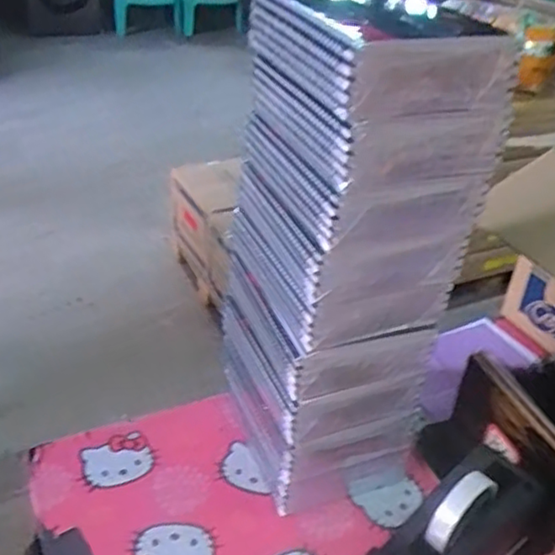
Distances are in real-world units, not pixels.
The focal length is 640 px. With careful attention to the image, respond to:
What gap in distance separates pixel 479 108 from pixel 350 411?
1.070 ft

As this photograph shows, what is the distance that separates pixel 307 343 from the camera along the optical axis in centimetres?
60.2

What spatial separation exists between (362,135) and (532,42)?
236.0 centimetres

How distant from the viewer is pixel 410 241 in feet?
1.869

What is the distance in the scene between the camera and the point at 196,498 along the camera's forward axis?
0.740 meters

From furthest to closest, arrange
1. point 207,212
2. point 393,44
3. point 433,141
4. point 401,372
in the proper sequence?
1. point 207,212
2. point 401,372
3. point 433,141
4. point 393,44

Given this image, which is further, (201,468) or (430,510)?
(201,468)

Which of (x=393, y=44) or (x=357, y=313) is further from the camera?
(x=357, y=313)

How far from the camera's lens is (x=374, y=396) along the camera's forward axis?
0.671 metres

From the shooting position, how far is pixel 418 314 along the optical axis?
0.638m

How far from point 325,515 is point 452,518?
0.163m

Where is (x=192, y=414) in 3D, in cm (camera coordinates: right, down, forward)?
(-11.0, 17.8, 84.4)

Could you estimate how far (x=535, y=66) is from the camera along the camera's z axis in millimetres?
2493

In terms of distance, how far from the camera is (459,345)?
104.9 centimetres

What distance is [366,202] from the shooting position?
1.717 ft

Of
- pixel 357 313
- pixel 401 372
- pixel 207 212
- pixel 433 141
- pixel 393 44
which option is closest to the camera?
pixel 393 44

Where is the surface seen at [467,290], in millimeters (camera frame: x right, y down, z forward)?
(812, 55, 2743)

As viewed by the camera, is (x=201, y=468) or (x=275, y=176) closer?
(x=275, y=176)

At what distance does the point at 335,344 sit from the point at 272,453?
0.149 m

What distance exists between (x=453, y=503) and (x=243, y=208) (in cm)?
36.7

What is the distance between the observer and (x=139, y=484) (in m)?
0.749

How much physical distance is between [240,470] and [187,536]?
10.5cm

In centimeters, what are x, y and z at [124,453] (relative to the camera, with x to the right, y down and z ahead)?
(-18.1, 20.9, 77.8)
